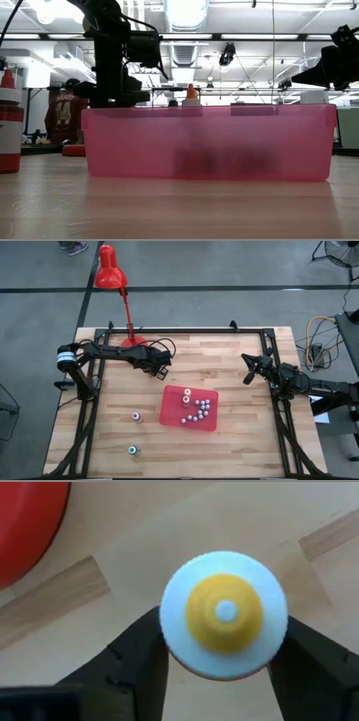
the yellow-tipped bottle near (223,615) vertical displacement from TCP boresight, wrist camera (millimetres): up by 19
camera-to-yellow-tipped bottle near (223,615) distance (millimetres): 76
